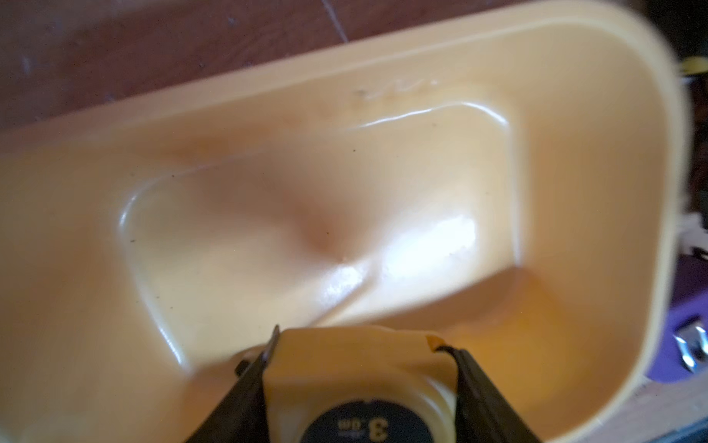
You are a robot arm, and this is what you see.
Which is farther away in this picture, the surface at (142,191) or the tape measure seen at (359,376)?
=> surface at (142,191)
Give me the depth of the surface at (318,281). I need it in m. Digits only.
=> 0.153
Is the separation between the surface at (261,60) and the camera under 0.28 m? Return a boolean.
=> True
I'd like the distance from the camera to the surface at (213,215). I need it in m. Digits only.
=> 0.137
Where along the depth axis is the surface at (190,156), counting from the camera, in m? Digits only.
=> 0.127
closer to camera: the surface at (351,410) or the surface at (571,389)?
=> surface at (351,410)
